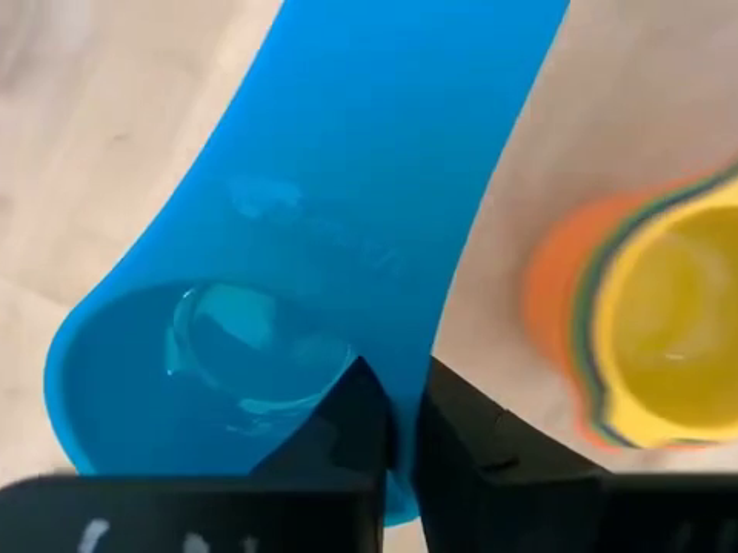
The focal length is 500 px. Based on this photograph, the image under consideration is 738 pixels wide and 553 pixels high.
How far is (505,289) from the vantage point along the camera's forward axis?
199 millimetres

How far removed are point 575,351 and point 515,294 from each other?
50 mm

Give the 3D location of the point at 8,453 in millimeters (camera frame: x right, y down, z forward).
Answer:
(-150, 74, 199)

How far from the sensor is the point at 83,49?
17.9cm

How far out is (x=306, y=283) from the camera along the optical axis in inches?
3.11

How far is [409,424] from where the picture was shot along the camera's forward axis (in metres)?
0.086

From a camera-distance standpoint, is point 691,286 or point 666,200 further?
point 691,286

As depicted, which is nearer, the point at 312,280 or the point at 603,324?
the point at 312,280

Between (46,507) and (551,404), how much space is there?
20.2cm

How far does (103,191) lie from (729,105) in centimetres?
24.0

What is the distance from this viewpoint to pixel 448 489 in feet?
0.223

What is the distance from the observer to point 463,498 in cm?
6.2

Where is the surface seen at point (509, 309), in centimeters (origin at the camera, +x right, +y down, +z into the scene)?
(5.6, 1.3, 20.1)

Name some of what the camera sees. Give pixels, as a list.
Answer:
- light blue cup (269, 332)

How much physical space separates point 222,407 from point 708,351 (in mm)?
154

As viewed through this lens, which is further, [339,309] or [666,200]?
[666,200]

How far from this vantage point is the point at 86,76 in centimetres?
18.0

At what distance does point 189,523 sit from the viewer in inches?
1.39
